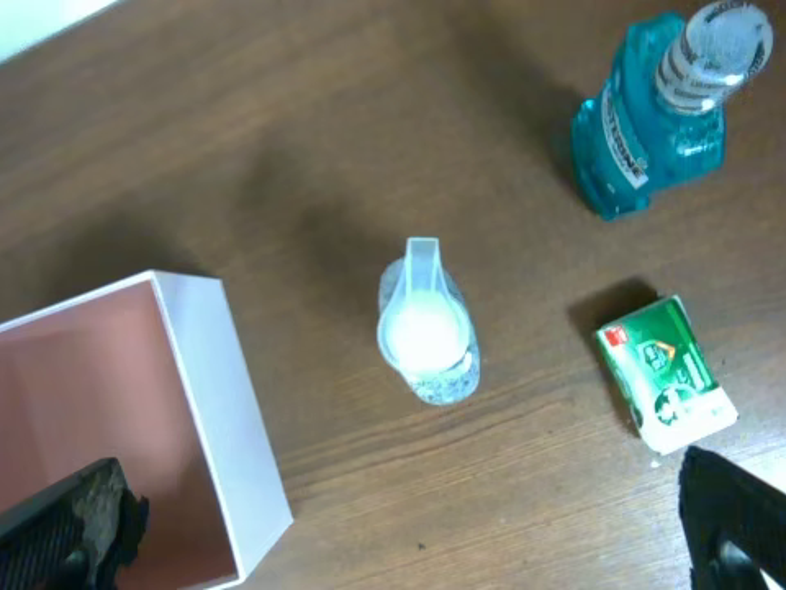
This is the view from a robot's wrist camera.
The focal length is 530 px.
Query: Estimate the actual length of the soap box located at (683, 408). Use centimetres. No need to be exact.
Result: It measures roughly 9 centimeters.
Query: Determine the physical width of the soap box located at (683, 408). Use centimetres. No need to be exact.
Result: Just about 5 centimeters.
Query: For this image, determine the depth of the soap box located at (683, 408). Use centimetres. No need to be exact.
Result: I'd estimate 33 centimeters.
